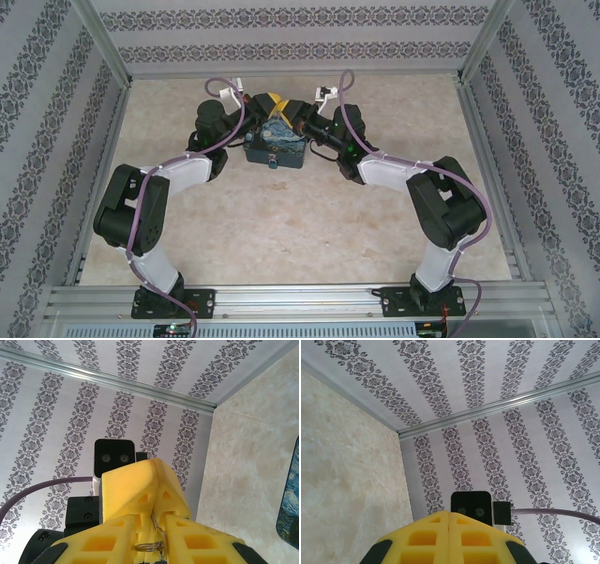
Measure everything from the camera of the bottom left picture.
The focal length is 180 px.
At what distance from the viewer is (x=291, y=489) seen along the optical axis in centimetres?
20.7

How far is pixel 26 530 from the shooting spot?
1.982ft

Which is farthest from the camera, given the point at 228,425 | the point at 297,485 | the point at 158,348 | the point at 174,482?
the point at 228,425

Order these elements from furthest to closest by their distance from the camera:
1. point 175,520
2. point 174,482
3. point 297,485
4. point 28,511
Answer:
point 28,511 > point 297,485 > point 174,482 > point 175,520

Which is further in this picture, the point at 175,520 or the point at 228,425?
the point at 228,425

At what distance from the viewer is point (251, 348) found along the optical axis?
0.433 meters

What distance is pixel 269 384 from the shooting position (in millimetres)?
401

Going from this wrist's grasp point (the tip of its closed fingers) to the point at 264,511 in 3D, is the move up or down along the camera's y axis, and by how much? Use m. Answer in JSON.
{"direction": "down", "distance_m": 0.070}

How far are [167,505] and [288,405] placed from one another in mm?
361

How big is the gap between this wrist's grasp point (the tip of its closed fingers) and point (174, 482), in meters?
0.026

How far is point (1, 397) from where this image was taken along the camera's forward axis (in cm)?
64.6

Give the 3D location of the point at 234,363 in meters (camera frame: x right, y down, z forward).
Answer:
(0.231, -0.245, 0.493)

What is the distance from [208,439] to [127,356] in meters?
0.416

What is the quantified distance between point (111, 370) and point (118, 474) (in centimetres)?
64.3

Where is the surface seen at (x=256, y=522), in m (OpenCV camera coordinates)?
(0.204, 0.131, 0.348)

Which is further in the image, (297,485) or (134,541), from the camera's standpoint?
(297,485)

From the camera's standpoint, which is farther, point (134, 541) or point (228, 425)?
point (228, 425)

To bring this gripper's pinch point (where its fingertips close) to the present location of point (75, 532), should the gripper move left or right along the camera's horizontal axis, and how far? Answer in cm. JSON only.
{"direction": "left", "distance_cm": 5.7}

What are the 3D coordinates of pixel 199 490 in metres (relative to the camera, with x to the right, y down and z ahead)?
(0.189, 0.140, 0.694)

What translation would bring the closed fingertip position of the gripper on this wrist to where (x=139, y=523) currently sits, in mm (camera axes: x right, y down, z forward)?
(-6, 2, 5)

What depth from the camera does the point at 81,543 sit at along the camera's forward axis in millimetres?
65

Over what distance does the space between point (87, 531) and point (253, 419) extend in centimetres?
46.1

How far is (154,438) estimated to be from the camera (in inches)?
27.70

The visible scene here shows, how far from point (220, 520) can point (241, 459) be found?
0.550 ft

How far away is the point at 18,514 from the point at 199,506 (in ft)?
1.985

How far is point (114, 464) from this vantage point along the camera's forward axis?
18.5cm

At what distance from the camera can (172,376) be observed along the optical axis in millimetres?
617
